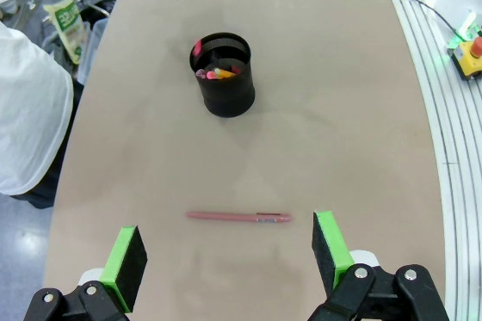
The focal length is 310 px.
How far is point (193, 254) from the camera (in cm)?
40.3
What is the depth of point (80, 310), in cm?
8.9
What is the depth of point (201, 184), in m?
0.44
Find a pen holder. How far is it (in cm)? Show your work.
Position in the image: (228, 97)
Edge pixels: (217, 33), (226, 116)
Size in pixels = sqrt((226 - 217)^2 + (116 - 33)^2) = 83 px
Real size: about 12.5 cm
Distance from the camera = focal length * real size / size in pixels = 310 * 12.5 / 83 = 46.7 cm
